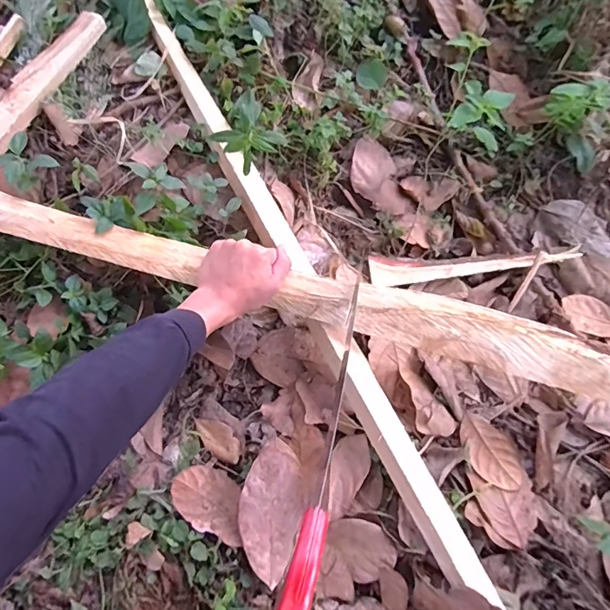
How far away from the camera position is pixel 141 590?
0.53m

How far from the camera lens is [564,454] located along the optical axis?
2.236 feet

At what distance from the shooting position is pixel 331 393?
0.63 meters

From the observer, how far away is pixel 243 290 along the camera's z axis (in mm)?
518

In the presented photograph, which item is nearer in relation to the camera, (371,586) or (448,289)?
(371,586)

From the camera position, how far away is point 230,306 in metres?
0.52

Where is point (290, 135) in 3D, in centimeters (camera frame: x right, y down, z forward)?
(-2.6, -26.0, 67.9)

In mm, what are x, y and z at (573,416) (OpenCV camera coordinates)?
(362, 150, 686)

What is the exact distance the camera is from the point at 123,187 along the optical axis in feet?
2.01

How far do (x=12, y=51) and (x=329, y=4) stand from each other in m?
0.51

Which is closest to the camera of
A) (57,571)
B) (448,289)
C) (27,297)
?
(57,571)

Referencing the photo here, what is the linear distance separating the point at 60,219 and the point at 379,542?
22.28 inches

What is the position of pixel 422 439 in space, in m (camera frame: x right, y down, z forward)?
(0.152, 0.179, 0.646)

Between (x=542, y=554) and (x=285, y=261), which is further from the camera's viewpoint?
(x=542, y=554)

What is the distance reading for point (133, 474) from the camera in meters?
0.57

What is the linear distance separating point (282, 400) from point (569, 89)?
539 millimetres

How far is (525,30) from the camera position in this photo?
0.81 m

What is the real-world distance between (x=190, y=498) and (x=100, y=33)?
2.245 ft

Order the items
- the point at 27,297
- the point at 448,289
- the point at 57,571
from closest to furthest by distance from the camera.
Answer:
the point at 57,571
the point at 27,297
the point at 448,289

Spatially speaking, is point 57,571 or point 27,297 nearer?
point 57,571

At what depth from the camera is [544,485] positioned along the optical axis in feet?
2.15

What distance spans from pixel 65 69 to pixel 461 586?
0.85 metres

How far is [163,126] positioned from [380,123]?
0.33m
